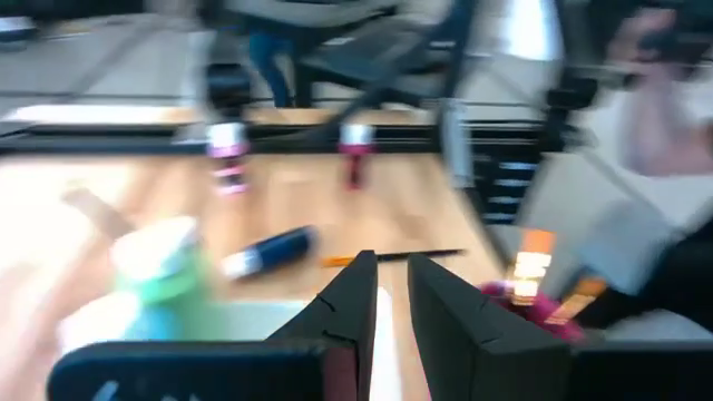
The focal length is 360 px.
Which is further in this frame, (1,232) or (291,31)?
(291,31)

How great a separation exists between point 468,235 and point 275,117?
43.0 cm

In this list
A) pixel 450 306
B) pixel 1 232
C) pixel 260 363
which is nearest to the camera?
pixel 260 363

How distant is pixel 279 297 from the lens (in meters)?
0.40

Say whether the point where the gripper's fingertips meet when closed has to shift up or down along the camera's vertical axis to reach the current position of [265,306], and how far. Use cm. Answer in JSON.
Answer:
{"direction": "down", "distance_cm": 7.4}

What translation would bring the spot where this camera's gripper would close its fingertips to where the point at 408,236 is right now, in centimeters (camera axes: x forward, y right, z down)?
(37.9, 5.5, 2.5)

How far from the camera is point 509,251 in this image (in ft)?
1.57

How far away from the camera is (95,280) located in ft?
1.29

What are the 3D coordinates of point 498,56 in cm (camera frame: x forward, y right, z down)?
(367.7, 142.3, -151.4)

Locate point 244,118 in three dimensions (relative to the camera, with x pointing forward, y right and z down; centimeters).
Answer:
(59.3, -19.0, -14.0)

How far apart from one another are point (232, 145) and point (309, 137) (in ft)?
0.52

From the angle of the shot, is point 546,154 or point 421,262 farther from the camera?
point 546,154

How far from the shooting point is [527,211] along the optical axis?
0.79 metres

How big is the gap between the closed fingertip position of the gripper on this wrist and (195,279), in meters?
0.18

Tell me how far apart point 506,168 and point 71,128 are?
768 millimetres

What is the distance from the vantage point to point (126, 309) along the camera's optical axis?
0.19 metres

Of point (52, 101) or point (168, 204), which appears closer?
point (168, 204)

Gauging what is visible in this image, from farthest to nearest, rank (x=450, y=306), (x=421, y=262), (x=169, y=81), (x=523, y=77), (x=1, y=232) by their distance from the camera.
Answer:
(x=523, y=77), (x=169, y=81), (x=1, y=232), (x=421, y=262), (x=450, y=306)

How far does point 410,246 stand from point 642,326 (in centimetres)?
35.3

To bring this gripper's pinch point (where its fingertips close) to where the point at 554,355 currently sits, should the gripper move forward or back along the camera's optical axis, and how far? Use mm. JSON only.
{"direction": "back", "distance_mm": 70}

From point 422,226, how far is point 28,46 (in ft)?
13.75

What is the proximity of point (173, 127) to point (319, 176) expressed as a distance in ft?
0.92

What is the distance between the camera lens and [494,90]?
2.94 metres

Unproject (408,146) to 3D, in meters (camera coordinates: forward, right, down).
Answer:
(0.658, 0.088, -0.104)

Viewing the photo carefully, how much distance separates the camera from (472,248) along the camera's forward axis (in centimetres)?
48.1

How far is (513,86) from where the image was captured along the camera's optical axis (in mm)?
3063

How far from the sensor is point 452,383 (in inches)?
2.77
